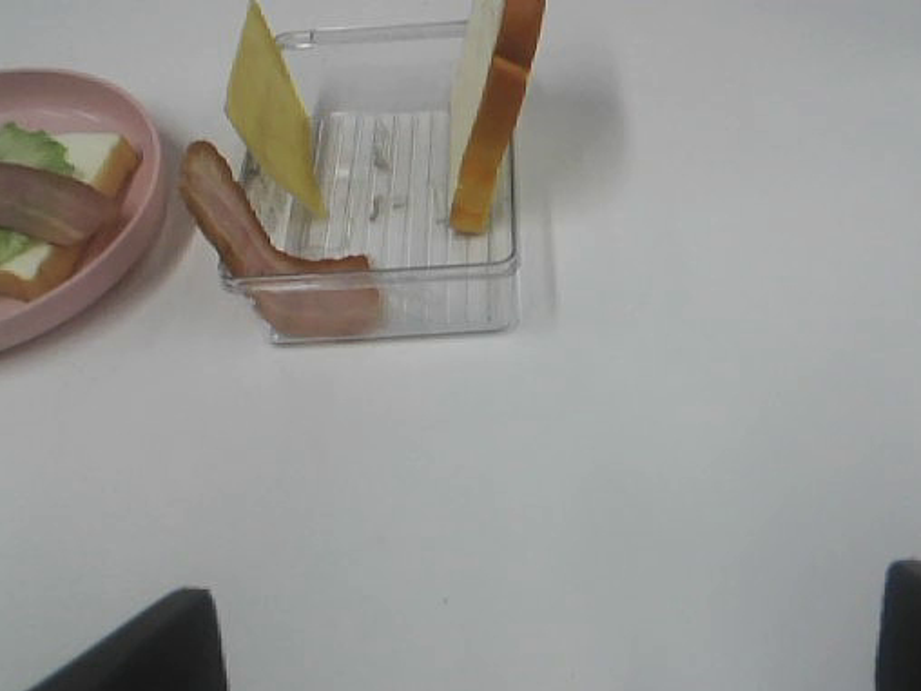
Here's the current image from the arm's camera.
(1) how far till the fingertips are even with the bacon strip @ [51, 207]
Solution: 14.4 in
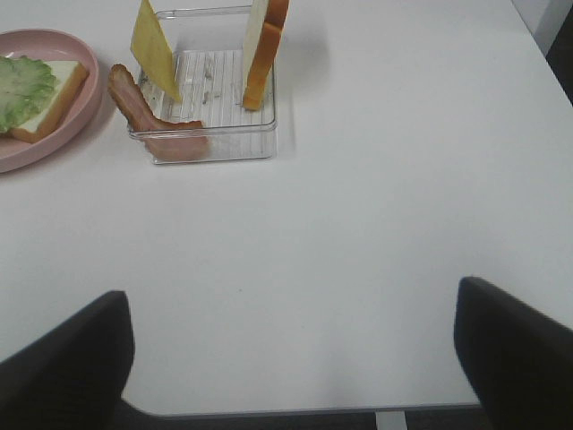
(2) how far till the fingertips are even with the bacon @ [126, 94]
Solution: 11.8 in
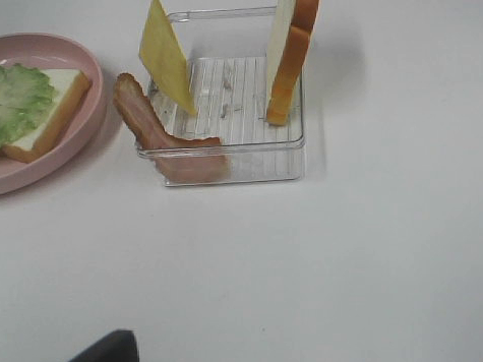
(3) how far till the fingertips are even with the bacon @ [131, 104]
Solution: 11.7 in
